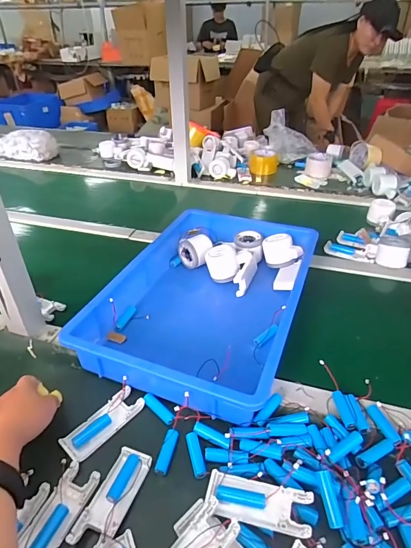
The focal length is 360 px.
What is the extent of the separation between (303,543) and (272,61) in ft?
6.728

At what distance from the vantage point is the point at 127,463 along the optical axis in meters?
0.415

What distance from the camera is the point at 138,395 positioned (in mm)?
486

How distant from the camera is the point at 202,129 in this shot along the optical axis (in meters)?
1.197

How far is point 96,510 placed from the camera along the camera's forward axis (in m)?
0.380

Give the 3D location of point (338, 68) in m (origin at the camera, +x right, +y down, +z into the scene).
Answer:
(0.641, -0.992, 1.748)

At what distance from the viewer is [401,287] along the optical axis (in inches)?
28.42

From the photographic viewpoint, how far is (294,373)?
1.003 m

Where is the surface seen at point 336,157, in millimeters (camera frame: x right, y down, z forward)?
(413, -368, 1146)

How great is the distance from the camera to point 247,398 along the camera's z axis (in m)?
0.413

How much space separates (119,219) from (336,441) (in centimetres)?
107.5

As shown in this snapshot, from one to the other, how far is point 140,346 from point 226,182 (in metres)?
0.677

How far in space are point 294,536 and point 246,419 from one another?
131mm

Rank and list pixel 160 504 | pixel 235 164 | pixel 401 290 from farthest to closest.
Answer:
pixel 235 164, pixel 401 290, pixel 160 504

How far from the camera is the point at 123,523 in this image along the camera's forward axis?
1.232 ft

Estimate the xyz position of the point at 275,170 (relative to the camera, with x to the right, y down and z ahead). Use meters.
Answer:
(0.225, -0.332, 1.160)

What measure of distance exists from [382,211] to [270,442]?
63.9 centimetres

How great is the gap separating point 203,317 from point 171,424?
206 millimetres

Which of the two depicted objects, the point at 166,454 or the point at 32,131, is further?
the point at 32,131

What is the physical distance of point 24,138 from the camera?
1.233m

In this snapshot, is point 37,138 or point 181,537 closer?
point 181,537

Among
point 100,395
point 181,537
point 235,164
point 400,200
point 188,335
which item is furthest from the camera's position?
point 235,164

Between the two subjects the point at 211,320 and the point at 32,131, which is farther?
the point at 32,131
